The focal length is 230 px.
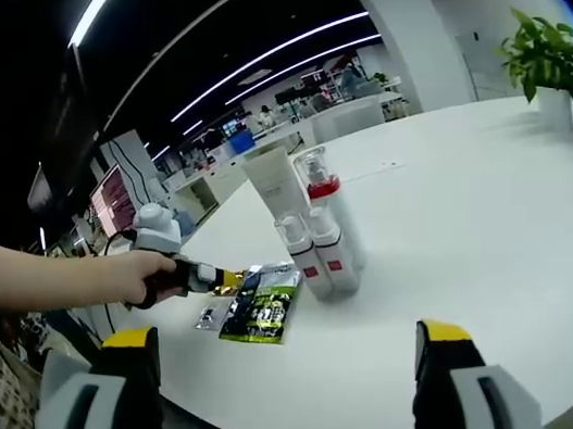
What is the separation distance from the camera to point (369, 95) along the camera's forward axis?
10.267 feet

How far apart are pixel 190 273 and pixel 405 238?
31.4 centimetres

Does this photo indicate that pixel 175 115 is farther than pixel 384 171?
Yes

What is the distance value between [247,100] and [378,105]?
5.229m

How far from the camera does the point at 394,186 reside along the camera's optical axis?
44.6cm

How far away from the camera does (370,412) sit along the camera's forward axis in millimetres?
130

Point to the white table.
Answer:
(484, 227)

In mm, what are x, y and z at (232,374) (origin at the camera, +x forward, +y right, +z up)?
(228, -68, -198)

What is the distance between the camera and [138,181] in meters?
3.983

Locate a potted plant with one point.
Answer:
(549, 60)

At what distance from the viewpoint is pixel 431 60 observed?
1700 mm

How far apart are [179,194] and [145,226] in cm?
377.9

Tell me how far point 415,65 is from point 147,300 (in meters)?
2.840

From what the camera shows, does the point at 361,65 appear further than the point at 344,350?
Yes

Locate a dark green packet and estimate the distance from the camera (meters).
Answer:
[263,305], 0.314 meters

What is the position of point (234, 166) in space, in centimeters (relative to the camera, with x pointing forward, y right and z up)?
(291.5, -68.5, 63.4)

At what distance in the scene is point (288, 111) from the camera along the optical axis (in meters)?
5.083

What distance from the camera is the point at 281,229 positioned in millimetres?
248

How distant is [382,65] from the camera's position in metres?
4.404

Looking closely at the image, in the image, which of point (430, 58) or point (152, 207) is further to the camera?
point (430, 58)
